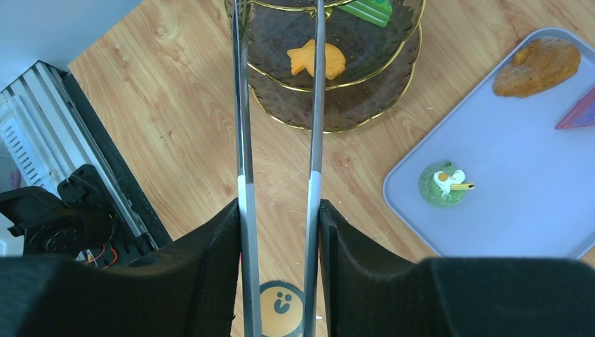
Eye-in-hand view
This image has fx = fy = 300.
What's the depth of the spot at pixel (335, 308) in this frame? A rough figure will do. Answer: 77 millimetres
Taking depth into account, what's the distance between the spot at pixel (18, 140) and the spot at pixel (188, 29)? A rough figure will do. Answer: 351 millimetres
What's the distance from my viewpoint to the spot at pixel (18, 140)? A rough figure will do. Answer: 509 millimetres
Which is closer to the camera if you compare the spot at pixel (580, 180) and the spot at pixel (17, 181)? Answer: The spot at pixel (580, 180)
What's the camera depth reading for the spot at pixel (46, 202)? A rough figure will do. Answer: 357 millimetres
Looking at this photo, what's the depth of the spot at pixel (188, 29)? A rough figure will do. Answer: 473 millimetres
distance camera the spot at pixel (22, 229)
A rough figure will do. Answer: 318 millimetres
